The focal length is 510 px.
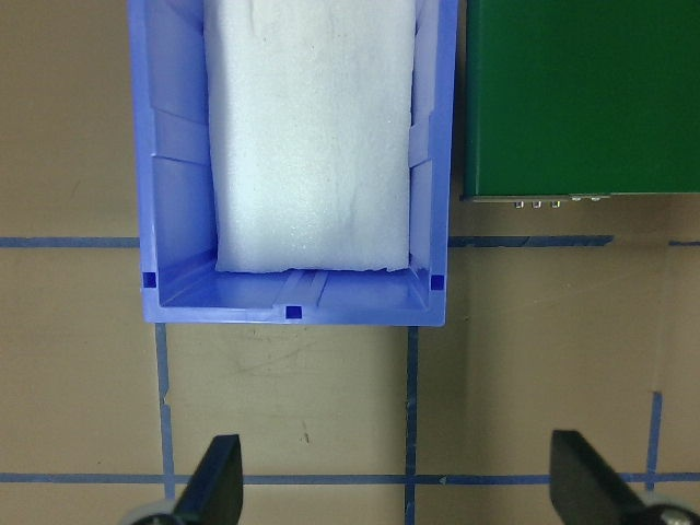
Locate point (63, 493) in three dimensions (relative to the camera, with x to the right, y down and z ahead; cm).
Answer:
(-29.0, 23.0, 50.6)

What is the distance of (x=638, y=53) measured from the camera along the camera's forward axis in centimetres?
37.5

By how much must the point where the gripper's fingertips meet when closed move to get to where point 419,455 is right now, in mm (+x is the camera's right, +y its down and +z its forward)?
(53, 131, 340)

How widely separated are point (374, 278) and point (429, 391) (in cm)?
13.6

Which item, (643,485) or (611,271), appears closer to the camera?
(611,271)

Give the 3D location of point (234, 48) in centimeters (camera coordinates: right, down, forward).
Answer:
(-9.6, -17.5, 41.1)

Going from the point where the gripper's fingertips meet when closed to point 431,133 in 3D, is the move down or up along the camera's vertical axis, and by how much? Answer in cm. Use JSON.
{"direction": "up", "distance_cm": 14.0}

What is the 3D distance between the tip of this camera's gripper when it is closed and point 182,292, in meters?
0.25

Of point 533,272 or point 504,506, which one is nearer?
point 533,272

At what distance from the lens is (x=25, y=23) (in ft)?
1.44

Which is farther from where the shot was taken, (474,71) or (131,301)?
(131,301)

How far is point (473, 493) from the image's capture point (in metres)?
0.51

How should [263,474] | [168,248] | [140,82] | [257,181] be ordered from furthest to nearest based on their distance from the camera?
1. [263,474]
2. [257,181]
3. [168,248]
4. [140,82]

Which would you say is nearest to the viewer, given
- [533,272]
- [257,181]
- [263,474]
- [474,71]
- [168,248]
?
[168,248]

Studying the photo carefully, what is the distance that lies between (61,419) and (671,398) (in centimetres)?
59.4

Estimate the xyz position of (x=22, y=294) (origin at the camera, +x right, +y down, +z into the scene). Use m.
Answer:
(-0.311, 0.028, 0.476)

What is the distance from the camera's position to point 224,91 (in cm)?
41.5

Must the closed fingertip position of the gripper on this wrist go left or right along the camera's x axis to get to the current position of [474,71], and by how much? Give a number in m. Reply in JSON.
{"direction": "right", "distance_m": 0.078}

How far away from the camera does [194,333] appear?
481 millimetres

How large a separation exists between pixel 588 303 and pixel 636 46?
224 mm

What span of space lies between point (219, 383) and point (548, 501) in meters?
0.35

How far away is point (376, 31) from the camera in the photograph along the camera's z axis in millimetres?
409

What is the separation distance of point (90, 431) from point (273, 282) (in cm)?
25.8

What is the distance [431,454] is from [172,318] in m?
0.30

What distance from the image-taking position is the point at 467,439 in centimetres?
49.8

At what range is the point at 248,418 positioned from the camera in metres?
0.49

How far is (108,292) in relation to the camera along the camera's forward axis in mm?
475
